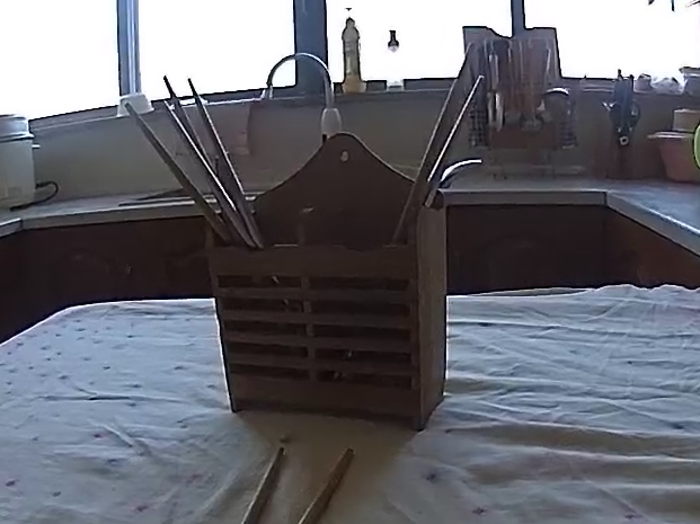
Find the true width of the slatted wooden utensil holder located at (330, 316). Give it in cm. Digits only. 15.6
